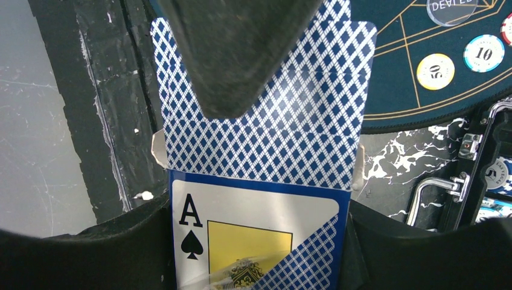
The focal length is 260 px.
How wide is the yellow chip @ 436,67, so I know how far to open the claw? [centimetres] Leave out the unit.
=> 4.1
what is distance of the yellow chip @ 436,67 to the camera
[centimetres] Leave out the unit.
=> 29.6
